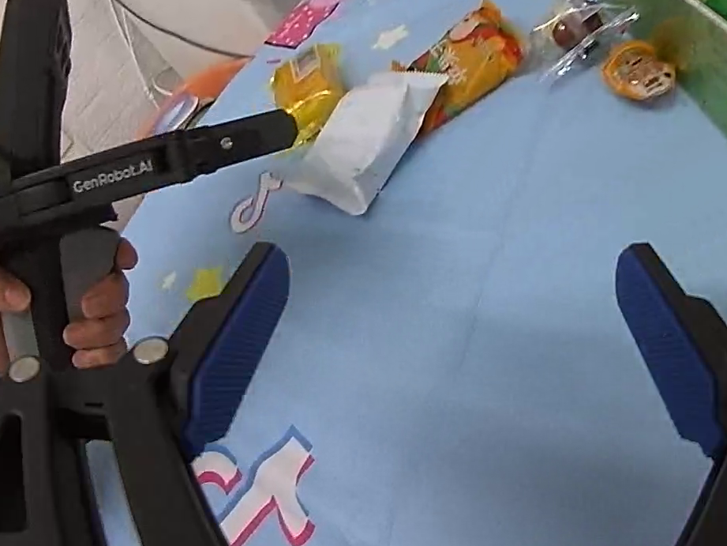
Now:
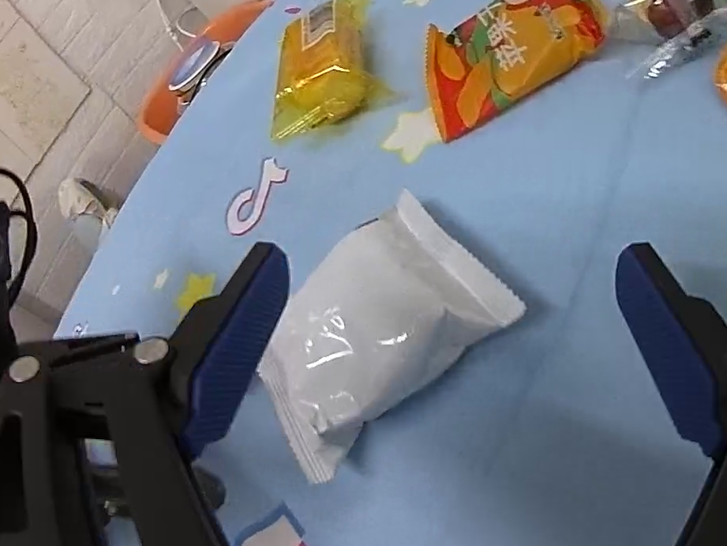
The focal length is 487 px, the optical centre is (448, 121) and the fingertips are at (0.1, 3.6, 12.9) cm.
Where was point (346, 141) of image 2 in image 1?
[330, 154]
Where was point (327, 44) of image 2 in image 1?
[315, 76]
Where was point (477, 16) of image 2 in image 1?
[429, 51]
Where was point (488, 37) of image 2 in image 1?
[438, 65]
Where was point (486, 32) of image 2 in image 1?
[437, 62]
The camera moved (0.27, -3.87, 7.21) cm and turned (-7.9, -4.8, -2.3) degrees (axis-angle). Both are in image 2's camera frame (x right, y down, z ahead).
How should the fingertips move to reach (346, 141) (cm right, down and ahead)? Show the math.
Same point in image 1: (330, 154)
Lens distortion: small
With the camera's turn undone = (330, 154) rotated by (7.9, 4.8, 2.3) degrees = (373, 83)
Parallax in y = 83 - 141 = -58 px
Pixels from centre = 83 - 121 = -38 px
Depth = (focal length * move down - pixels from centre * move ahead) / parallax = (487 * (-3.87) - (-38) * 7.21) / (-58) = (-1884.69 - (-273.98)) / (-58) = -1610.71 / (-58) = 27.8 cm
Right of the camera = (x - centre x) * depth / focal length = (346 - 448) * 27.8 / 487 = -5.8 cm
Down from the camera = (y - centre y) * depth / focal length = (141 - 121) * 27.8 / 487 = 1.1 cm
From the fingertips = (right, down, depth) - fingertips = (-5.8, 1.1, 27.8) - (0.1, 3.6, 12.9) = (-5.9, -2.5, 14.9) cm
If I closed now, would that point be between the fingertips? no
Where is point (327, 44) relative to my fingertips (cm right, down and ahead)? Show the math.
Same point in image 1: (315, 76)
Lens distortion: small
With the camera's turn undone = (315, 76) rotated by (7.9, 4.8, 2.3) degrees = (359, 4)
Parallax in y = 4 - 44 = -40 px
Pixels from centre = 4 - 121 = -117 px
Depth = (focal length * move down - pixels from centre * move ahead) / parallax = (487 * (-3.87) - (-117) * 7.21) / (-40) = (-1884.69 - (-843.57)) / (-40) = -1041.12 / (-40) = 26.0 cm
Right of the camera ~ -6.7 cm
Down from the camera ~ -4.2 cm
From the fingertips = (right, down, depth) - fingertips = (-6.7, -4.2, 26.0) - (0.1, 3.6, 12.9) = (-6.8, -7.8, 13.1) cm
If I closed now, would that point be between the fingertips? no
